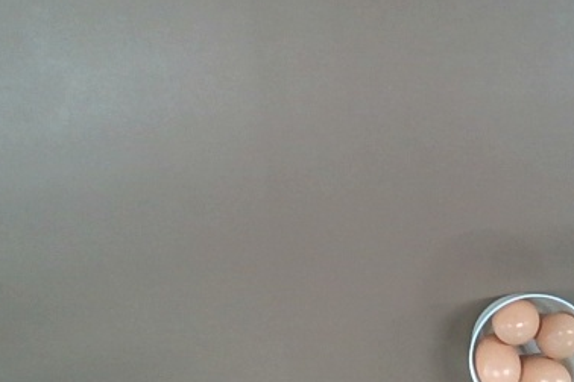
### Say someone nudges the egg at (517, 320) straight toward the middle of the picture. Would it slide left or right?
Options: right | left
left

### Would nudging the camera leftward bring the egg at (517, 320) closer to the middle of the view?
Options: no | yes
no

